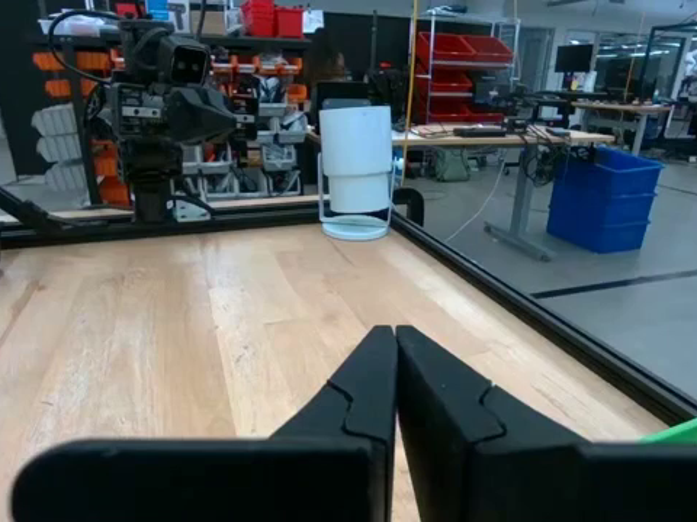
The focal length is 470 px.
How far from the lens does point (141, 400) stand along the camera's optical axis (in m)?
0.36

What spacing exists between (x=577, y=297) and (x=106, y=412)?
2.51 meters

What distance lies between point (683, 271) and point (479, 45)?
8.851 ft

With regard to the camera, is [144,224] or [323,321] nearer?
[323,321]

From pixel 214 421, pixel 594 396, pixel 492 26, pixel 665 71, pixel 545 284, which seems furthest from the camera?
pixel 665 71

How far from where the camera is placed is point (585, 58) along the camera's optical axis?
4.49 m

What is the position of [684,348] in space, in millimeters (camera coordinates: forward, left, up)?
(2007, -1441, -377)

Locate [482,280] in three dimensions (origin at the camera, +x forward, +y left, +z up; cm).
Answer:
(55.6, -15.8, -2.3)

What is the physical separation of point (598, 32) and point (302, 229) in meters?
5.44

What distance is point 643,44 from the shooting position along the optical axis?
497.6cm

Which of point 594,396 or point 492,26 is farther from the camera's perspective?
point 492,26

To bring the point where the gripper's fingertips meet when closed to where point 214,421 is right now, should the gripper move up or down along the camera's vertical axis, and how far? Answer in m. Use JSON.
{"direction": "down", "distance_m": 0.098}

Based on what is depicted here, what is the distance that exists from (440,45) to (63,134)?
319.6 cm

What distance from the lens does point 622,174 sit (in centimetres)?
282.3

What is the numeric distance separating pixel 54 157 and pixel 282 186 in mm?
1227

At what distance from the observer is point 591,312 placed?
2299 millimetres

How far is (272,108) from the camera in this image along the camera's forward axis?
2.13 m

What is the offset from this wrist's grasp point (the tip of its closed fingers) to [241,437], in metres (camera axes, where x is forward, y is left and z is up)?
(0.219, 0.085, -0.104)

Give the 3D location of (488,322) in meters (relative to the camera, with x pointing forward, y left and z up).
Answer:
(0.485, -0.144, -0.064)

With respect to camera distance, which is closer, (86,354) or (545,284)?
(86,354)

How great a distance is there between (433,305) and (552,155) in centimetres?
298.8

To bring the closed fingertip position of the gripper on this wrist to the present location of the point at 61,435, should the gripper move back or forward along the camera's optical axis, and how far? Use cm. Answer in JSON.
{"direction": "forward", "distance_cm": 21.5}

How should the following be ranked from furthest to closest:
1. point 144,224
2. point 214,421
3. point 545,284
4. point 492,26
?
point 492,26
point 545,284
point 144,224
point 214,421

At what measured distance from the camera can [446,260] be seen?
2.070 ft

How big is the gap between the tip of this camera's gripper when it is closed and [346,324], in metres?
0.37

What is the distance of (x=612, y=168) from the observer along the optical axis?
2819 millimetres

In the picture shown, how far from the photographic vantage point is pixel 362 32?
431.8 centimetres
